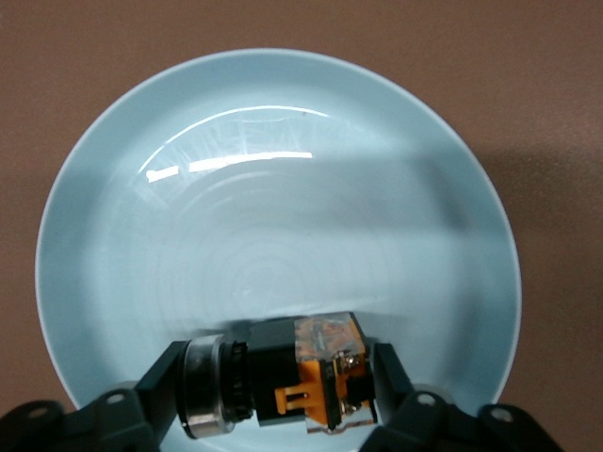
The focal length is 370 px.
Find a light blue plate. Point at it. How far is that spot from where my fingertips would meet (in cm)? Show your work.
Where the fingertips would meet: at (281, 368), depth ≈ 16.4 cm
Light blue plate: at (256, 184), depth ≈ 14.3 cm
Forward = object depth - fingertip depth = 14.3 - 16.4 = -2.1 cm
Right of the fingertips ≈ -0.8 cm
Down from the fingertips ≈ -8.0 cm
Distance = √(forward² + right² + down²) = √((-2.1)² + (-0.8)² + (-8.0)²) = 8.3 cm
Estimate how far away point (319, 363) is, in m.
0.12
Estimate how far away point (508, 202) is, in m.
0.14
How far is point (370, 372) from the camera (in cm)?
12.5
